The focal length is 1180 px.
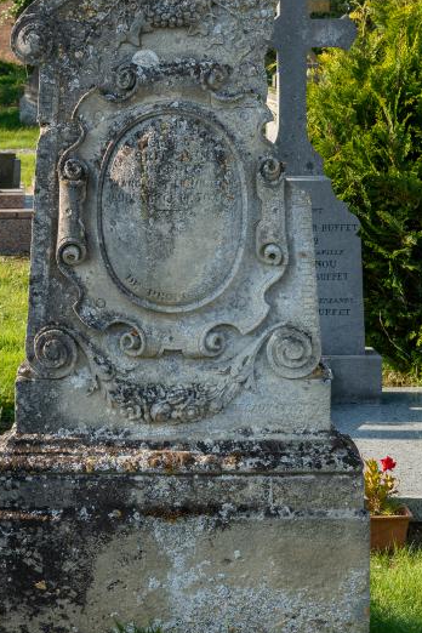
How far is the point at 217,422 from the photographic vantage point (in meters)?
3.74

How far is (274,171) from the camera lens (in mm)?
3704

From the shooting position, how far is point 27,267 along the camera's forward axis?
419 inches

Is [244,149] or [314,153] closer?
[244,149]

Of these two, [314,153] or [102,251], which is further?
[314,153]

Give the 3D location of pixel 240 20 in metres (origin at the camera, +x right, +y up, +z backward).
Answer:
(0.09, 0.91, -3.67)

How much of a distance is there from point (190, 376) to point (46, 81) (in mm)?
1025

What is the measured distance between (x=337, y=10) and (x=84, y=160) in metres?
20.8

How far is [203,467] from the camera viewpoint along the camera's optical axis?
362 centimetres

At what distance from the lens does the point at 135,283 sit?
373cm

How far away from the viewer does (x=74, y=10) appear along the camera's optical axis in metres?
3.63

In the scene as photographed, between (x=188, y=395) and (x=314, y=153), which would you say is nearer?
(x=188, y=395)

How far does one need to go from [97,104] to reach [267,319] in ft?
2.82

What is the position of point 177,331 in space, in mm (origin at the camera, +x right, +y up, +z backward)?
(-107, -49, -3753)

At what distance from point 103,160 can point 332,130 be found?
512 centimetres

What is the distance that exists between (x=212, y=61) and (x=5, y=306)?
5.89m

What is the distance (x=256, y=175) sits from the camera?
146 inches

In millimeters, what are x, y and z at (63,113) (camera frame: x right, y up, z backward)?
(-461, 635, -3689)

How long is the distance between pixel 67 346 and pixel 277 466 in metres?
0.76

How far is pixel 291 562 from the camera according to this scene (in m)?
3.62

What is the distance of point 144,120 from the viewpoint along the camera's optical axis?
367 cm
